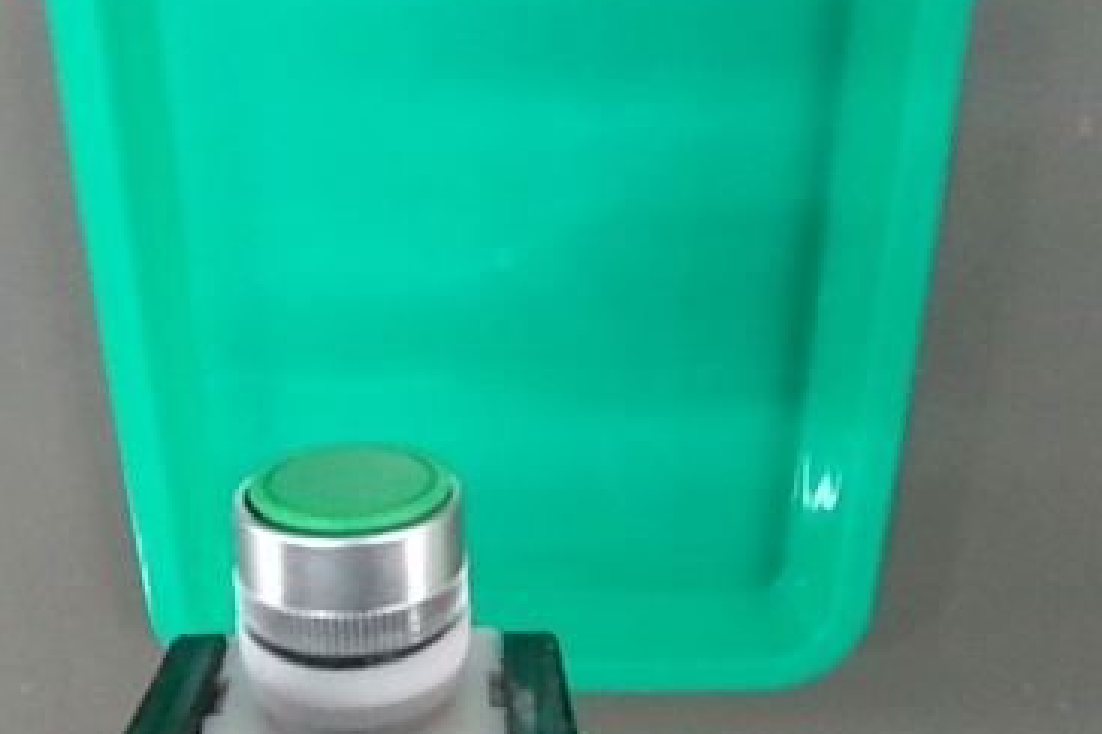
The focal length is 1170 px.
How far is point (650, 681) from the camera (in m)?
0.439
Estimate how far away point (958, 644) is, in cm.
46.1
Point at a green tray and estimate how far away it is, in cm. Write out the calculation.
Pixel: (508, 52)
Edge pixels: (80, 196), (940, 196)
Apparent span = 940 - 80 = 860 px
Physical span: about 26.2 cm
Depth = focal length * physical span / apparent span = 1170 * 26.2 / 860 = 35.6 cm
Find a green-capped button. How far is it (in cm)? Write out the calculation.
Pixel: (333, 490)
Edge pixels: (246, 500), (450, 482)
Apparent span = sqrt((450 - 246)^2 + (500 - 482)^2) = 205 px
Physical span: about 2.5 cm
Depth = focal length * physical span / apparent span = 1170 * 2.5 / 205 = 14.3 cm
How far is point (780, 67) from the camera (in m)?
0.365
